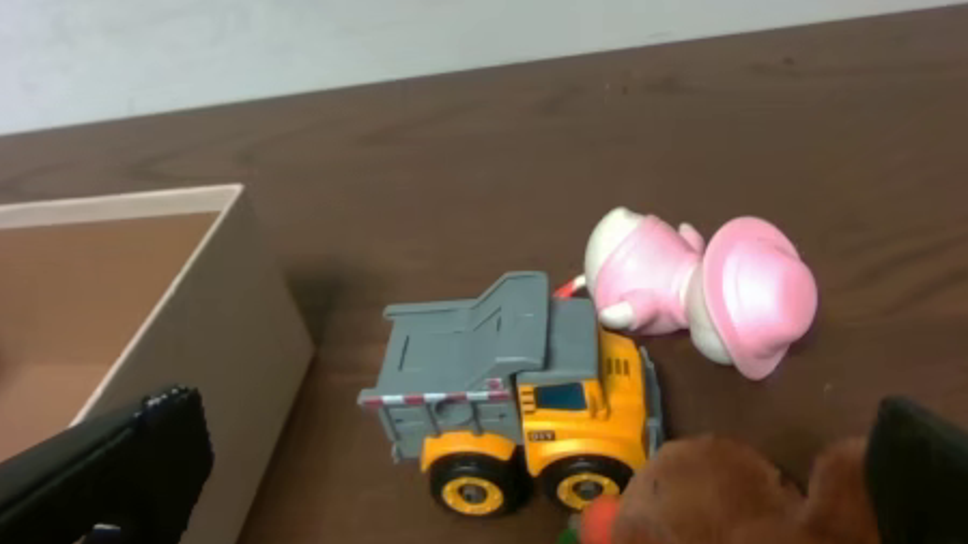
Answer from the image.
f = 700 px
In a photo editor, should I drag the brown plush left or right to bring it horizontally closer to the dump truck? left
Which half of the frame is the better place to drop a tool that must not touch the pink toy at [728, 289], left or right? left
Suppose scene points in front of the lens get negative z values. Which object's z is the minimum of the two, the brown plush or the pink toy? the pink toy
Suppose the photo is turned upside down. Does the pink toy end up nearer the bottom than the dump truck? yes
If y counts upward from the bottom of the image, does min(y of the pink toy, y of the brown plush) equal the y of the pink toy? no
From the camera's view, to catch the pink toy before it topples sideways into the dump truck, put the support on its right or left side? left
